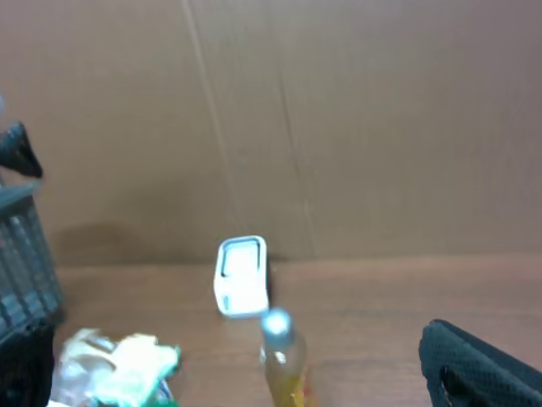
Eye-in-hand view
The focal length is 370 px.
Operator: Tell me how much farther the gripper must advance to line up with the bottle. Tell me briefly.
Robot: The bottle is 0.184 m ahead.
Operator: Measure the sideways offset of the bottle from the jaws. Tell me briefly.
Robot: 0.035 m to the right.
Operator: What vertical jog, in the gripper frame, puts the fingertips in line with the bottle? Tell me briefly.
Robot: The bottle is 0.201 m down.
